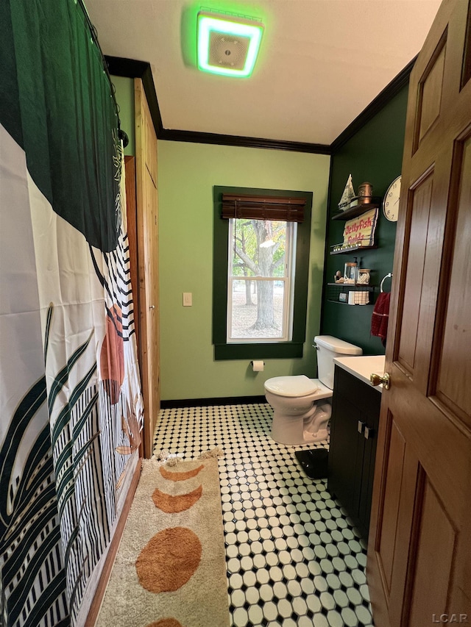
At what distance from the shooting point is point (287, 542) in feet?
4.04

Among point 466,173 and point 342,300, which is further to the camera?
point 342,300

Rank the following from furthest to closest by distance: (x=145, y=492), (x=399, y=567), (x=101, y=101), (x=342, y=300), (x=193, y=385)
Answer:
(x=193, y=385), (x=342, y=300), (x=145, y=492), (x=101, y=101), (x=399, y=567)

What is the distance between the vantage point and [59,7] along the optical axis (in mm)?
691

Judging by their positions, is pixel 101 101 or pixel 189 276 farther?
pixel 189 276

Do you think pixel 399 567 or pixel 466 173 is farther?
pixel 399 567

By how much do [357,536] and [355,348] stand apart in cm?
110

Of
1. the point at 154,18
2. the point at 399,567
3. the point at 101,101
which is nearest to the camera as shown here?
the point at 399,567

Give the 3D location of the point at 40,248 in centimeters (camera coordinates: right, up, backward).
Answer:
(-48, 16, -61)

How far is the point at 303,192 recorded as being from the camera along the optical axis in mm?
2371

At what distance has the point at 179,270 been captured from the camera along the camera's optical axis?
231 cm

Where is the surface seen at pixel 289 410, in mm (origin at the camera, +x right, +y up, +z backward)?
(419, -753, -1929)

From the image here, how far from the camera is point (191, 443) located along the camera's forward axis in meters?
1.95

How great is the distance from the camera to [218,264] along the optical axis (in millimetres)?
2352

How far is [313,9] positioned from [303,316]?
79.6 inches

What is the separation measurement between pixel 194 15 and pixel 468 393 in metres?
1.85

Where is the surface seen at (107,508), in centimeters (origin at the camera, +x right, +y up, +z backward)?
(-52, -79, -101)

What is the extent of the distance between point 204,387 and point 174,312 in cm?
81

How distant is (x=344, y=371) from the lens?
138 cm

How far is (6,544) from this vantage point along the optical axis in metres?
0.49

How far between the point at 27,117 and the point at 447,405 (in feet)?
3.73

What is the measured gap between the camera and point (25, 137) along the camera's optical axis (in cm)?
54

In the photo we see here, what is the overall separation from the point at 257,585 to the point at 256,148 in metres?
2.92
